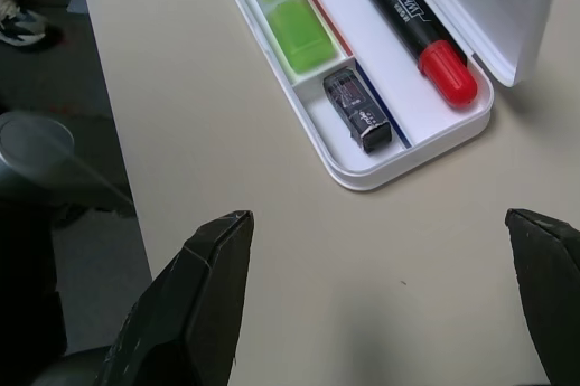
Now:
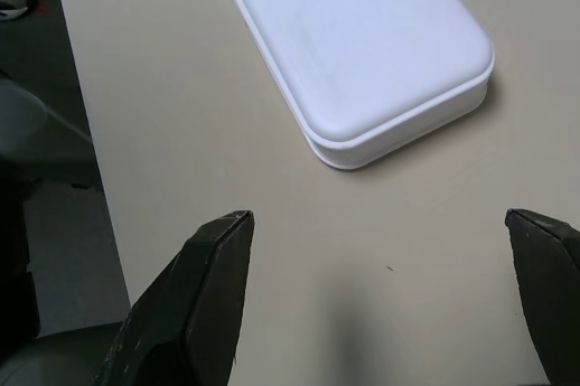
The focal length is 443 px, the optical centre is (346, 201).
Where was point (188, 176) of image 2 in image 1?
[214, 199]
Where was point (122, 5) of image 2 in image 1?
[150, 41]
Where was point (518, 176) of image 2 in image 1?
[523, 194]
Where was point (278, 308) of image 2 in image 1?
[299, 321]
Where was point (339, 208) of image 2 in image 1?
[355, 227]
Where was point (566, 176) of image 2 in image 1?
[567, 193]
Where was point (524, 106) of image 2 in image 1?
[527, 129]
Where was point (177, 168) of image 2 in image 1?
[203, 192]
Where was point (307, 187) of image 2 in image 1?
[324, 208]
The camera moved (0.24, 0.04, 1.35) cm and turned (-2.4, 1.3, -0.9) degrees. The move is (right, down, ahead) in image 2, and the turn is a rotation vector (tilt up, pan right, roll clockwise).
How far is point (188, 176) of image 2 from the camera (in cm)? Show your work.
Match in image 1: (214, 199)
Lens distortion: small
Without the rotation = (214, 199) rotated by (2.4, -1.3, 0.9) degrees = (203, 178)
Disparity in x = 203 − 188 = 15 px
Pixels from centre = 203 − 346 = -143 px
Depth = (focal length × move right − pixels from centre × move ahead) ÷ disparity = (443 × 0.24 − (-143) × 1.35) ÷ 15 = (106.32 − (-193.05)) ÷ 15 = 299.37 ÷ 15 = 20.0 cm
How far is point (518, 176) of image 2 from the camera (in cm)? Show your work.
Match in image 1: (523, 194)
Lens distortion: small
Without the rotation = (523, 194) rotated by (2.4, -1.3, 0.9) degrees = (512, 178)
Disparity in x = 512 − 518 = -6 px, too small to triangulate
Depth by eye ≈ 18.6 cm
